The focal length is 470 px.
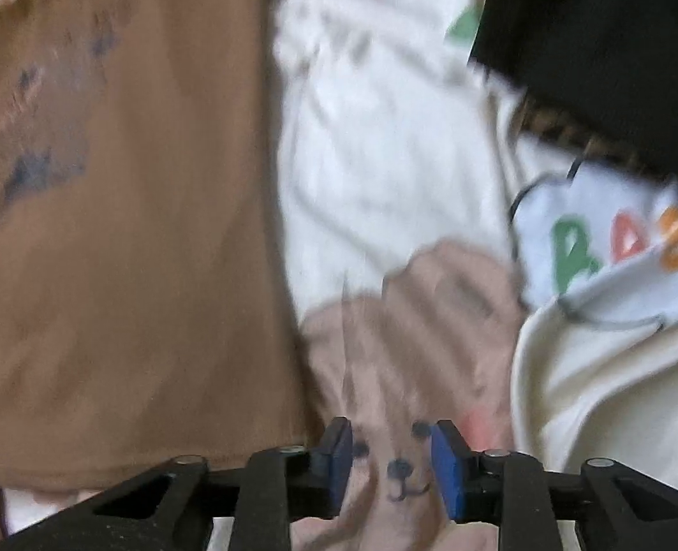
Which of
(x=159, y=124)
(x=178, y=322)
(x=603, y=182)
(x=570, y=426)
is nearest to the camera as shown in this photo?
(x=570, y=426)

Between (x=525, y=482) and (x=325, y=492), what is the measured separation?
1.59 inches

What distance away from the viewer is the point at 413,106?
0.29m

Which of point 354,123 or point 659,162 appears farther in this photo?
point 354,123

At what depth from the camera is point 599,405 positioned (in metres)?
0.20

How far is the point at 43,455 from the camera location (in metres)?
0.30

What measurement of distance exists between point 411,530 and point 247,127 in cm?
27.6

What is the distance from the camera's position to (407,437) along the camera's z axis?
9.28 inches

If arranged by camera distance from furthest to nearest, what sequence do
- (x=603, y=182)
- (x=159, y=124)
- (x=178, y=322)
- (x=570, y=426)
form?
(x=159, y=124), (x=178, y=322), (x=603, y=182), (x=570, y=426)

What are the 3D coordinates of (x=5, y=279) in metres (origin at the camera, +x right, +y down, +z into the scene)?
(-0.308, -0.005, 0.358)

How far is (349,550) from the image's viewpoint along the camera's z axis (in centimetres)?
22.8

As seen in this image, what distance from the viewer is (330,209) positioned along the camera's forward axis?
28.4 cm

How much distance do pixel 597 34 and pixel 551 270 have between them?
0.14 meters

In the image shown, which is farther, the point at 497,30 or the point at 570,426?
the point at 497,30

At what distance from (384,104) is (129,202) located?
19.6 cm

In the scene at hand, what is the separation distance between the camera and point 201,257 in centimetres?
29.5

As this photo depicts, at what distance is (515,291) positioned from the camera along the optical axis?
0.24m

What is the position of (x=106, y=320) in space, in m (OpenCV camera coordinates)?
(-0.167, 0.028, 0.310)

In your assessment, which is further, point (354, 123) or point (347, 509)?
point (354, 123)

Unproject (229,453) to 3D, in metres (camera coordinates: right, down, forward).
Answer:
(-0.065, 0.101, 0.257)

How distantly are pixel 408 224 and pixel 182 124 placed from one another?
0.20 m

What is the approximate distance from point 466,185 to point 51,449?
0.34 metres

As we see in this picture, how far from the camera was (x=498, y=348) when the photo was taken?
0.23 metres
